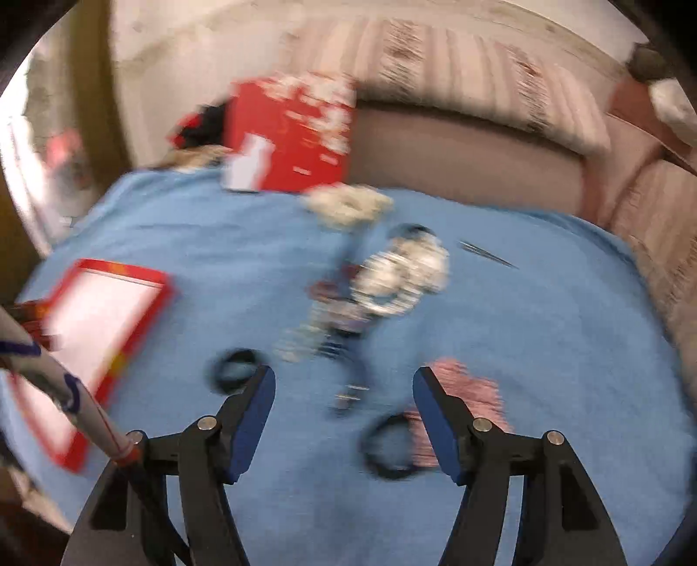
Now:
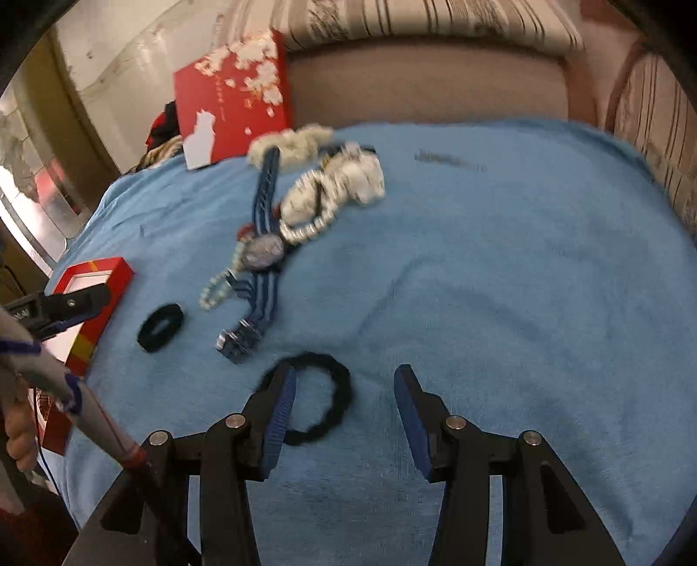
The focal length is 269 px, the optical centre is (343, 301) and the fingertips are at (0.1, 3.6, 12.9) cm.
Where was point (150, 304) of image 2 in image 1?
[209, 338]
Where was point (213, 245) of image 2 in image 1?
[280, 292]
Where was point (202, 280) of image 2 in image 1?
[276, 328]
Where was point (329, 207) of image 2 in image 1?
[415, 293]
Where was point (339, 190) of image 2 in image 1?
[422, 279]
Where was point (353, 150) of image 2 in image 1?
[431, 241]
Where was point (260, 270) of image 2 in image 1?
[342, 332]
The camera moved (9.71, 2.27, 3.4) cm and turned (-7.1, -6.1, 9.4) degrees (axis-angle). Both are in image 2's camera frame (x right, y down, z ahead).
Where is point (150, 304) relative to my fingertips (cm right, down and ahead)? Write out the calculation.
Same point in image 1: (209, 338)
Lens distortion: too large to triangulate
Depth by eye ≈ 22.6 cm
Right of the camera ≈ -20.0 cm
Down from the camera ≈ 0.3 cm
From the fingertips = (right, down, depth) - fingertips = (-20.0, 0.3, 22.6) - (0.1, 3.6, 12.9) = (-20.1, -3.3, 9.7) cm
Between the fingers? no
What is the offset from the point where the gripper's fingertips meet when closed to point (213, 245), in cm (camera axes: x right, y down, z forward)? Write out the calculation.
Same point in image 1: (280, 292)
Lens distortion: too large to triangulate
Depth by eye ≈ 25.3 cm
Right of the camera ≈ -13.6 cm
Down from the camera ≈ -5.8 cm
From the fingertips = (right, down, depth) - fingertips = (-13.6, -5.8, 25.3) - (0.1, 3.6, 12.9) = (-13.7, -9.4, 12.4) cm
Between the fingers? no
